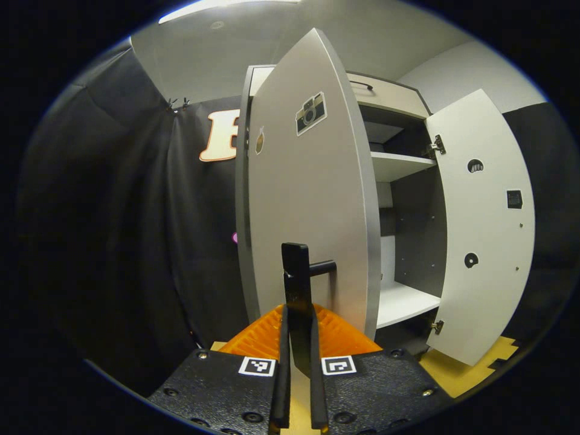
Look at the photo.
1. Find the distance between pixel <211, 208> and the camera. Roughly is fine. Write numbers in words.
twenty-six centimetres
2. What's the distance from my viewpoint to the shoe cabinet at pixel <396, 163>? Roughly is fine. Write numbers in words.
fifteen centimetres
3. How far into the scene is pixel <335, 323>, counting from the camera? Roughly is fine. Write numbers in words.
nine centimetres
